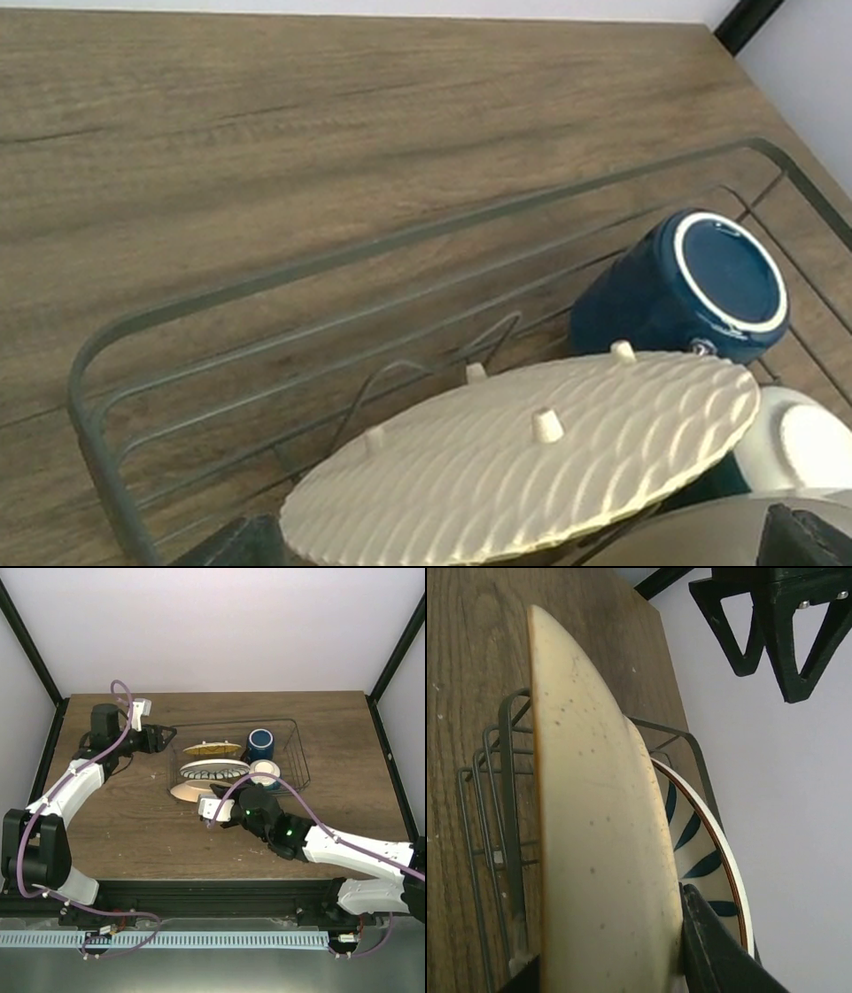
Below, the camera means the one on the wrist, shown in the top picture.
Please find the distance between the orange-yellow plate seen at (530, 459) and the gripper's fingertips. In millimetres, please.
119 mm.

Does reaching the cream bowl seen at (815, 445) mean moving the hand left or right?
Right.

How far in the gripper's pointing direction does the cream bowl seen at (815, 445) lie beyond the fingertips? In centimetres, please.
21.9 cm.

